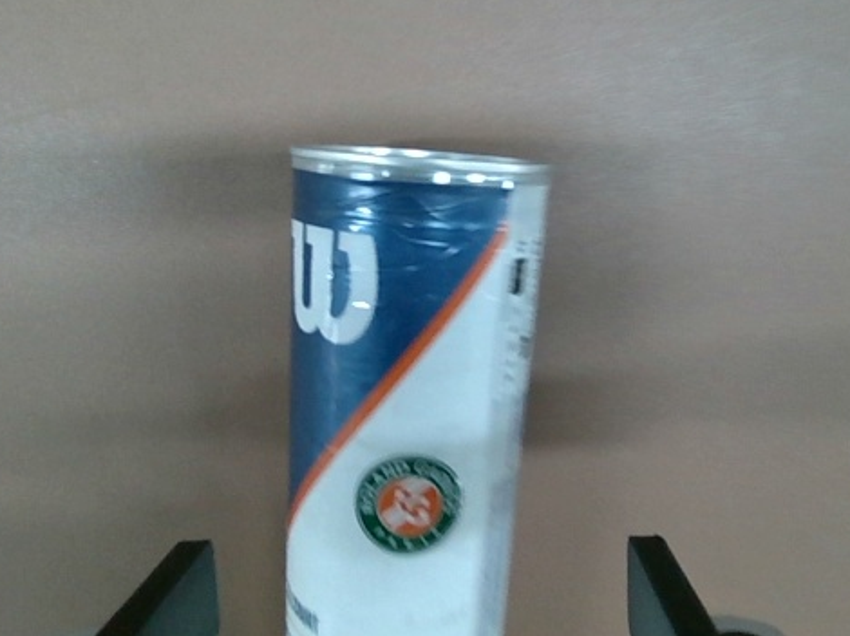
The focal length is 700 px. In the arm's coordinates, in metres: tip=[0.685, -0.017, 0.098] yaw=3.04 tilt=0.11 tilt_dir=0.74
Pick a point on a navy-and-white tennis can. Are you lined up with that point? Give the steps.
Navy-and-white tennis can: pixel (415, 243)
Going straight down, the gripper lands at: (436, 493)
Offset right in the image ≈ -0.003 m
Offset up in the image ≈ 0.070 m
Image right, in the arm's axes = (cos(yaw), sin(yaw)) = (cos(3.04), sin(3.04)) = (-0.995, 0.101)
Image up, in the arm's axes = (-sin(yaw), cos(yaw)) = (-0.101, -0.995)
Move = offset right × image right + offset up × image up = -0.003 × (-0.995, 0.101) + 0.070 × (-0.101, -0.995) = (-0.004, -0.070) m
New position = tip + move = (0.685, -0.017) + (-0.004, -0.070) = (0.681, -0.087) m
Distance to move = √((-0.004)² + (-0.070)²) = 0.070 m
Lined up (within 0.02 m)? 0.070 ≥ 0.02, so no
